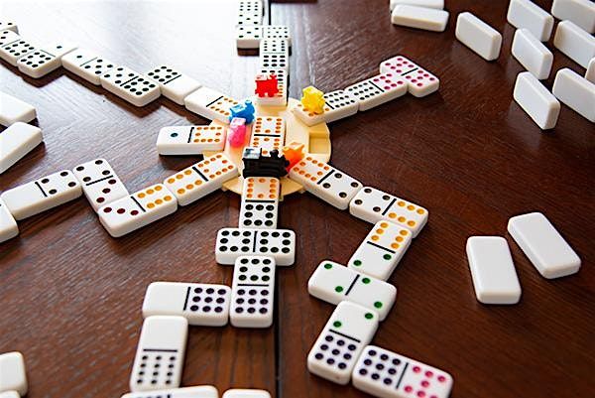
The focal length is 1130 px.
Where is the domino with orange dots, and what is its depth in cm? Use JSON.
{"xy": [137, 209], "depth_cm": 69.8}
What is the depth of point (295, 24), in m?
0.886
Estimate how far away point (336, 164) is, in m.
0.744
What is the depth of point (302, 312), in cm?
64.6
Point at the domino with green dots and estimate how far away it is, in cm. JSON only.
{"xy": [351, 288], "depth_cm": 65.1}
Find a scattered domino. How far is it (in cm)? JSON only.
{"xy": [188, 302], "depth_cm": 64.1}
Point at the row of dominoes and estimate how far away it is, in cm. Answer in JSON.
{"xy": [373, 91], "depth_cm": 79.6}
